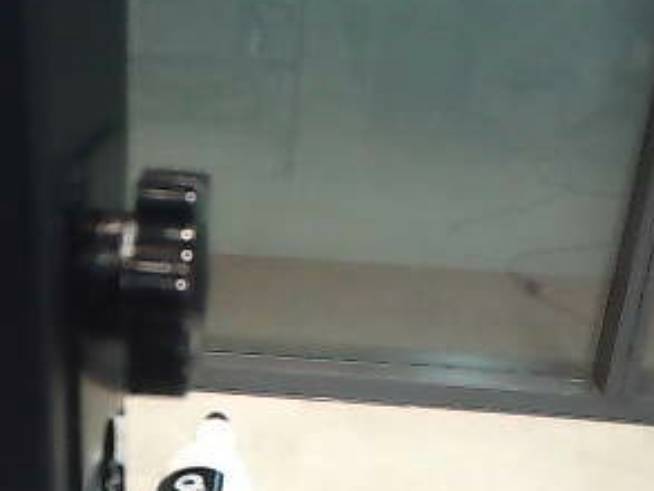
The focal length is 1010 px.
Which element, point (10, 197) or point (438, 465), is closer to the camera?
point (10, 197)

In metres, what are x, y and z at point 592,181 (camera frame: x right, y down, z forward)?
(0.436, -0.102, 1.768)

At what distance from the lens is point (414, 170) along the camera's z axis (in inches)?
68.96

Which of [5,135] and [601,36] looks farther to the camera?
[601,36]

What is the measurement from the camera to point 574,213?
70.38 inches

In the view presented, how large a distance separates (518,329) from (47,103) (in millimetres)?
1838

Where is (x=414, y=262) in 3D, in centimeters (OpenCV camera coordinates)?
(15.1, 3.0, 181.2)

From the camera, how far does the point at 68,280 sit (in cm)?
8.2

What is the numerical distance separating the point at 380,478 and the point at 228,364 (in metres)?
0.37

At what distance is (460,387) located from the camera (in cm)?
189.1

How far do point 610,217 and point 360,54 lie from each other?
509mm

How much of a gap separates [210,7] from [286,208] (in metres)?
0.36

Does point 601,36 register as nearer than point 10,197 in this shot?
No

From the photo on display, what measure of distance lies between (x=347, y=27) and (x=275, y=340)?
56.8cm

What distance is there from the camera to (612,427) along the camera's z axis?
75.16 inches

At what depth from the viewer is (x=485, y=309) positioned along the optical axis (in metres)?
1.85

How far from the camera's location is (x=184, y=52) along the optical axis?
5.456 feet

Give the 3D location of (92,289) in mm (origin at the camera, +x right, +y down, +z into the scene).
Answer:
(-20, 4, 86)

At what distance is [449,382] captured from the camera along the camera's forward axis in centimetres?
188.3

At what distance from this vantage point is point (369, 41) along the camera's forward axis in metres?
1.67
